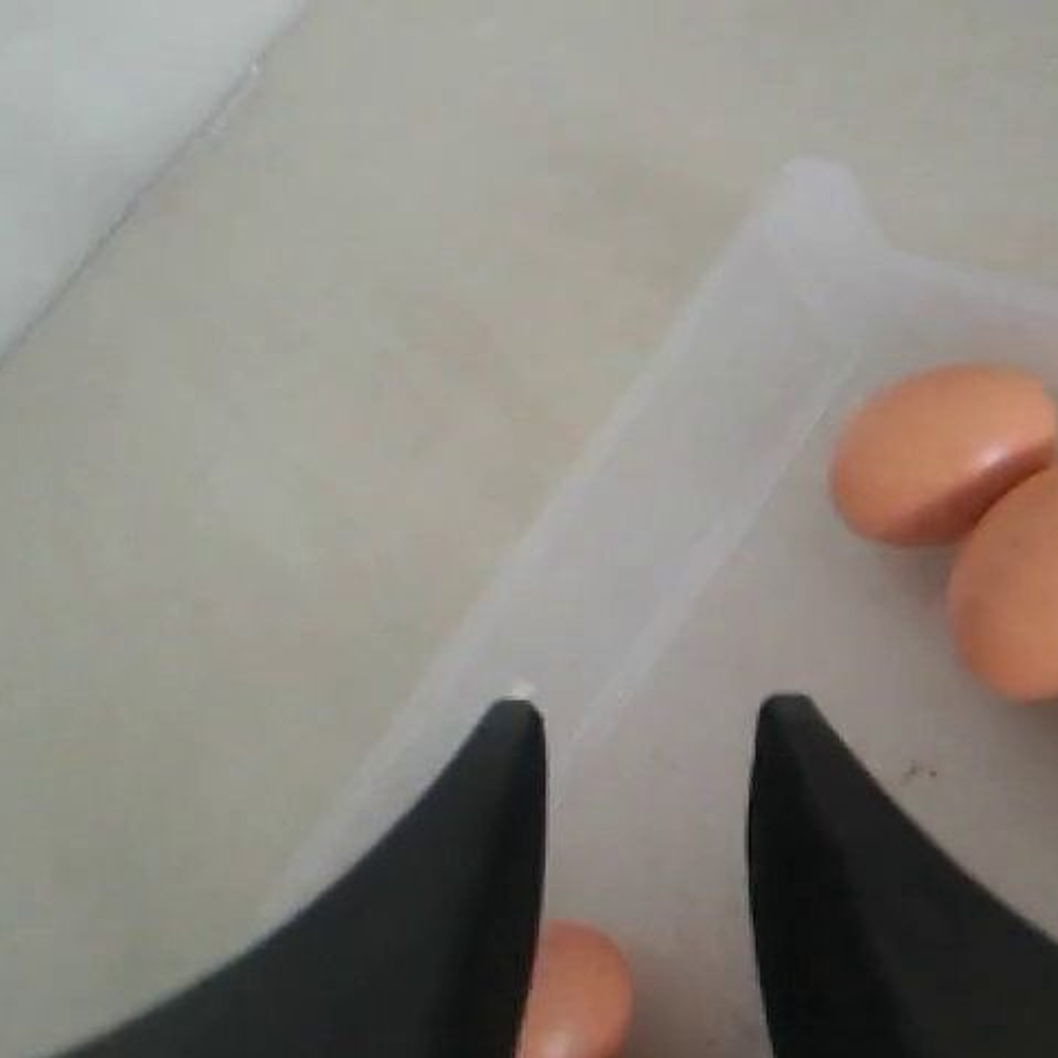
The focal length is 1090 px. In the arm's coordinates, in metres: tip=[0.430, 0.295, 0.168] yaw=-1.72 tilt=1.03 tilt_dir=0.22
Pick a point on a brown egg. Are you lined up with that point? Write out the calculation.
Brown egg: pixel (946, 440)
Going straight down, the gripper lands at: (1023, 984)
Error right in the picture ≈ 0.013 m (measured parallel to the ground, though from here the point appears left of the landing spot)
Error up in the picture ≈ 0.112 m
Picture right, in the arm's axes = (cos(yaw), sin(yaw)) = (cos(-1.72), sin(-1.72)) = (-0.149, -0.989)
Picture up, in the arm's axes = (-sin(yaw), cos(yaw)) = (0.989, -0.149)
Move = error right × picture right + error up × picture up = 0.013 × (-0.149, -0.989) + 0.112 × (0.989, -0.149) = (0.109, -0.030) m
New position = tip + move = (0.430, 0.295) + (0.109, -0.030) = (0.539, 0.265) m
Distance to move = √(0.109² + (-0.030)²) = 0.113 m
Lined up (within 0.02 m)? 0.113 ≥ 0.02, so no
